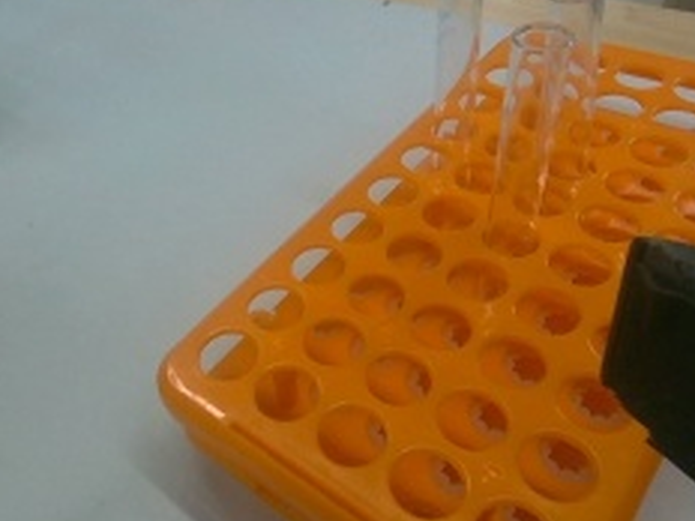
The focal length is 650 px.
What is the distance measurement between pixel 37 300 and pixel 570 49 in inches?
8.98

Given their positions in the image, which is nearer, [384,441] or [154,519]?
[384,441]

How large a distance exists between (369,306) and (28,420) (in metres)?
0.137

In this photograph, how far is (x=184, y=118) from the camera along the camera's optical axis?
37.1cm

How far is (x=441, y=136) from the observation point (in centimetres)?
26.6

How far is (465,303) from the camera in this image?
0.675 feet

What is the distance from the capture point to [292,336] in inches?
7.76

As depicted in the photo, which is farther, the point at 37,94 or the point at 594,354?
the point at 37,94

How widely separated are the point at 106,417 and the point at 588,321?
0.546ft

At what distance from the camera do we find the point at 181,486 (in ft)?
0.703

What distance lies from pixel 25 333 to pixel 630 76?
0.284m

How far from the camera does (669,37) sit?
17.57 inches

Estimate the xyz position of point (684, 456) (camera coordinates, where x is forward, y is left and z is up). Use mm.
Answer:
(82, -38, -23)

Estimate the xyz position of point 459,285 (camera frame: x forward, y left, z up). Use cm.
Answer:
(21.7, -3.5, -0.8)

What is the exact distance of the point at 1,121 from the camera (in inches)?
14.89

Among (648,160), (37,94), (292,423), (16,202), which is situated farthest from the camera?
(37,94)

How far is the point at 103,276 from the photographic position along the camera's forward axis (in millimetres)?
284

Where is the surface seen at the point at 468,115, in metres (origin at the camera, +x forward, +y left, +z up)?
(0.271, -0.047, 0.058)

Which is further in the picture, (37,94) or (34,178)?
(37,94)

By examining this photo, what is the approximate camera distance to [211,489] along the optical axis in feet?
0.700

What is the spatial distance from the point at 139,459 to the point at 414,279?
11.4 cm

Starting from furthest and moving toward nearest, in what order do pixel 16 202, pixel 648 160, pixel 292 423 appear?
pixel 16 202 > pixel 648 160 > pixel 292 423
